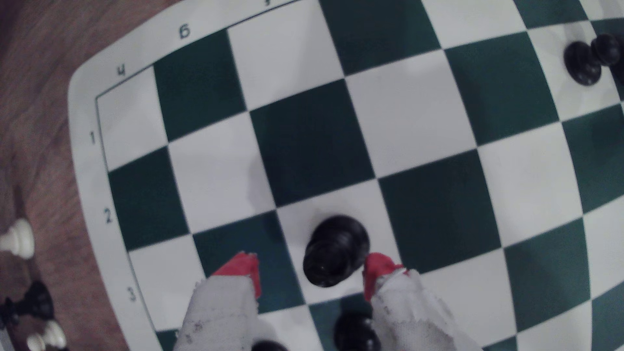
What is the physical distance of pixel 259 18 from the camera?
0.14 metres

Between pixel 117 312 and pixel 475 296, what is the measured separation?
158 mm

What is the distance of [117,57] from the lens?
153 mm

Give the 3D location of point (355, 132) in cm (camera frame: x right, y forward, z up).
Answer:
(0.9, 13.8, 1.8)

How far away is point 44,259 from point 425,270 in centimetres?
20.0

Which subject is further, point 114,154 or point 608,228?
point 114,154

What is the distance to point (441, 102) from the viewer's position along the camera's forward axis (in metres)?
0.13

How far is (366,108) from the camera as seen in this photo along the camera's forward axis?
0.448 feet

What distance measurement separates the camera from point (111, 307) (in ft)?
0.52

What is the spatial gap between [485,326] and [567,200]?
0.186 feet

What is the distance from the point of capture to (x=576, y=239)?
12.5 cm

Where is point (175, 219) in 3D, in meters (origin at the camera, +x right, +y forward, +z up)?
(-0.061, 0.150, -0.014)

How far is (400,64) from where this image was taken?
0.13 m

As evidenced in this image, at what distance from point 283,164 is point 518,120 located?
0.285 ft

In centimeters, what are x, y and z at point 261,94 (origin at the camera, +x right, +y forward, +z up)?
(-2.4, 14.2, 3.3)

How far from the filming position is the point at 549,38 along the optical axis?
0.12 m

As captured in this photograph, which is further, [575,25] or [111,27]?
[111,27]

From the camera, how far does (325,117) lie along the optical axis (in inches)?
5.47

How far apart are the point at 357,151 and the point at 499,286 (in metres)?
0.07

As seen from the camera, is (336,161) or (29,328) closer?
(336,161)

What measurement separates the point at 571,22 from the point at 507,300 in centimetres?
11.5
